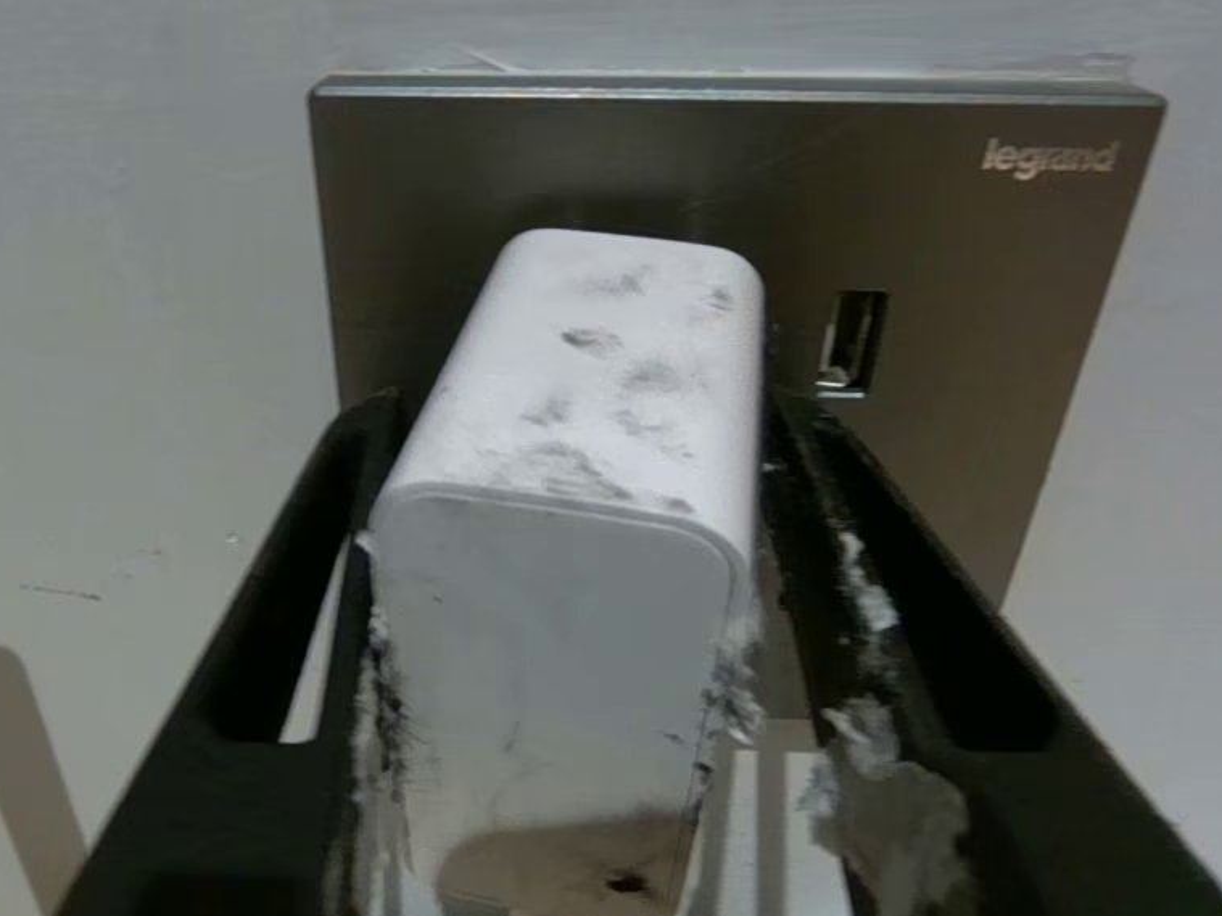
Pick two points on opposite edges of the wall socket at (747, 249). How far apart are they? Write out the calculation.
Real span ≈ 9.2 cm
Opposite edges: (310, 119), (1086, 350)
Span in the image = √((1086 - 310)² + (350 - 119)²) = 810 px
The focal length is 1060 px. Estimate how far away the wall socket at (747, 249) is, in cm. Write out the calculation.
Distance = focal length · real span / span in the image = 1060 · 9.2 / 810 = 12.0 cm
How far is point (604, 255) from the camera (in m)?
0.114
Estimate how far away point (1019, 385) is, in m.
0.124
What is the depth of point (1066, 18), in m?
0.111
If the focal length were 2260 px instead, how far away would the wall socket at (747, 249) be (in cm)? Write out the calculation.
Distance = focal length · real span / span in the image = 2260 · 9.2 / 810 = 25.7 cm
